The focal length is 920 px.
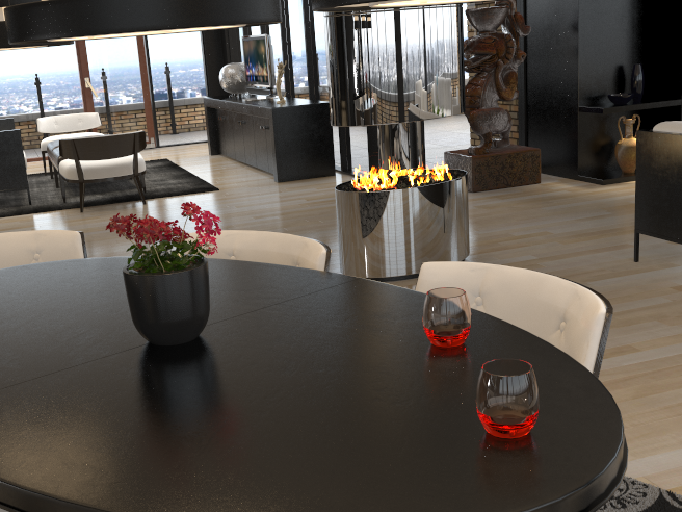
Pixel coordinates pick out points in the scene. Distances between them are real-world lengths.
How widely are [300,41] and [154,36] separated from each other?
11.6 ft

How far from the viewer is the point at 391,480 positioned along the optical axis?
1303mm

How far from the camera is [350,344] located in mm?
1887

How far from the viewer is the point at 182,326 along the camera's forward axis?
75.8 inches

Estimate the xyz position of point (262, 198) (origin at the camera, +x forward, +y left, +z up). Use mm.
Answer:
(8375, 719, 525)

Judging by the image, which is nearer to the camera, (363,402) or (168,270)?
(363,402)

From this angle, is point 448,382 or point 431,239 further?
point 431,239

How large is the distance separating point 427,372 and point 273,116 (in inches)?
298

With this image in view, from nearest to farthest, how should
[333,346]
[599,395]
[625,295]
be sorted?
[599,395]
[333,346]
[625,295]

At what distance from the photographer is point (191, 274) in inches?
75.2

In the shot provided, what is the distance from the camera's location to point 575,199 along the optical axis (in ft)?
24.0

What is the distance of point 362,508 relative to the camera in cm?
123

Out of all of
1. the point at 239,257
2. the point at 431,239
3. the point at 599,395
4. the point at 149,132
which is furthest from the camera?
the point at 149,132

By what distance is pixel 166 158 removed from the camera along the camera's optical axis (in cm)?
1173

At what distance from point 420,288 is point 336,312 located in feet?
1.13

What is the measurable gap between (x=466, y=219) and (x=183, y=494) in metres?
4.38

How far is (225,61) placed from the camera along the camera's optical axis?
1324 cm

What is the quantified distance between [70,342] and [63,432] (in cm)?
51

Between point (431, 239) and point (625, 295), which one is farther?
point (431, 239)

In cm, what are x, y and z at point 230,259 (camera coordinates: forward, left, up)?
(271, 33, -1)

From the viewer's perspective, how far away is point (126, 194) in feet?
29.8

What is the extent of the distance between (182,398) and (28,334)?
0.63 metres

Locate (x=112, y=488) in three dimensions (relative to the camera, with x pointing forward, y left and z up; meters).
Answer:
(1.32, 0.34, -0.34)
